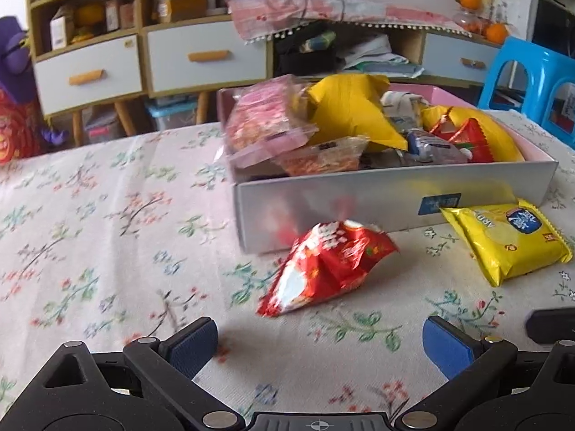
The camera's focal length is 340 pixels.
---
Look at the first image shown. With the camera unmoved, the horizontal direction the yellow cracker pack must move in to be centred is left.
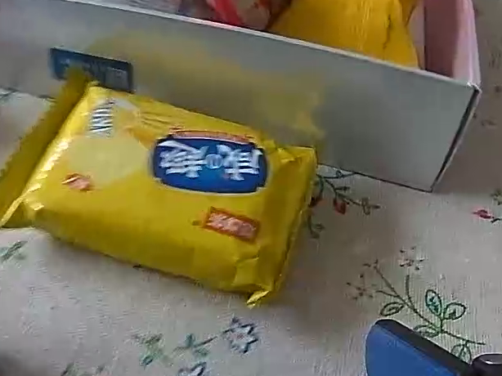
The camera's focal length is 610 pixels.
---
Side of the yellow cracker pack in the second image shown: left.
